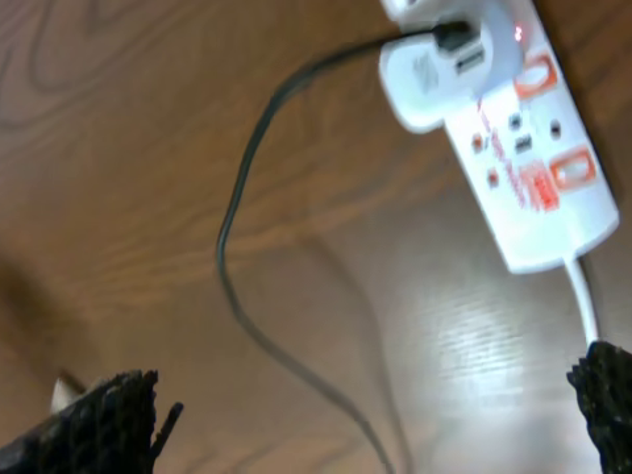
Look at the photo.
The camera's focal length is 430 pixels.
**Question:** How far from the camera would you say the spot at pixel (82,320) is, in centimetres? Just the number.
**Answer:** 52.0

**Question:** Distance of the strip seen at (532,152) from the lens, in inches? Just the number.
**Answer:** 8.8

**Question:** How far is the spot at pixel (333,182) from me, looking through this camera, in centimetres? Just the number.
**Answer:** 31.5

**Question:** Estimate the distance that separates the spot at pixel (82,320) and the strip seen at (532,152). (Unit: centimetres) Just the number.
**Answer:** 51.1

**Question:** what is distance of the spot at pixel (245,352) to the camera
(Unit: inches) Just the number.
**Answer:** 16.1

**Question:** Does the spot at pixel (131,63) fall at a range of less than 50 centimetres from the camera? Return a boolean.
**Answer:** True

